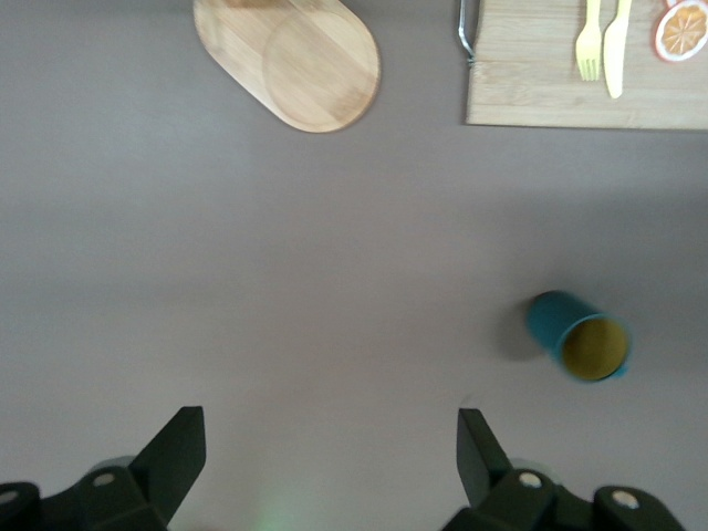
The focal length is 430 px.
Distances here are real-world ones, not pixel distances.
how far the spot at pixel column 259, row 137 from the spot at pixel column 322, row 155
Reply in plain English. About 0.077 m, straight-line.
how far the spot at pixel column 632, row 406 from the spot at pixel column 547, row 185
Reply in plain English. About 0.341 m, straight-line.
how far the spot at pixel column 467, row 322 from the spot at pixel column 174, row 243
Reply in plain English. About 0.389 m, straight-line.
Looking at this photo, what's the depth of the spot at pixel column 467, row 322? Reply in plain English. The depth is 0.563 m.
Relative to the camera, is the spot at pixel column 632, row 406 nearer than the spot at pixel column 322, row 155? (Y/N) N.
What's the z-distance of the spot at pixel column 174, row 243 from the camera? Reply in plain English. Approximately 0.536 m.
